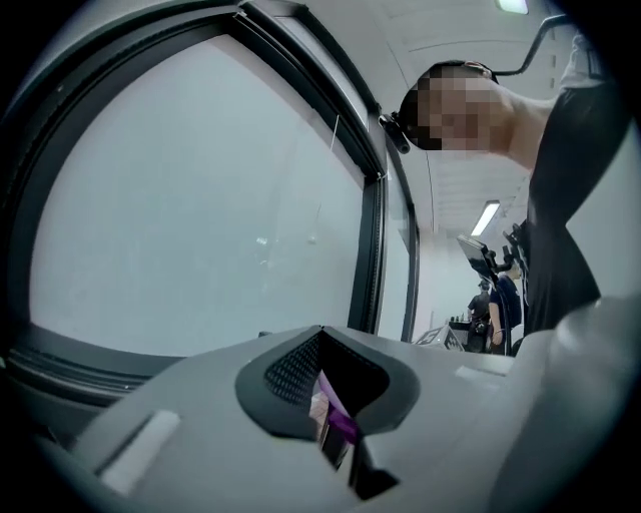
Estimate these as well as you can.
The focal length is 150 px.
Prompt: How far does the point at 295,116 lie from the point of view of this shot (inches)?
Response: 13.6 inches, roughly.

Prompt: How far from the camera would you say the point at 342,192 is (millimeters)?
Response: Around 536 millimeters.

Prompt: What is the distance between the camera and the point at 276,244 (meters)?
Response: About 0.323 meters from the camera.

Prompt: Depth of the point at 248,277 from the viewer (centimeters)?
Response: 27.1 centimeters, roughly.

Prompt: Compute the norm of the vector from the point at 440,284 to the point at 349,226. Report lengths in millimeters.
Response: Roughly 3168 millimeters in a straight line.

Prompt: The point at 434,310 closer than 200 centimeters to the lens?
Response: No

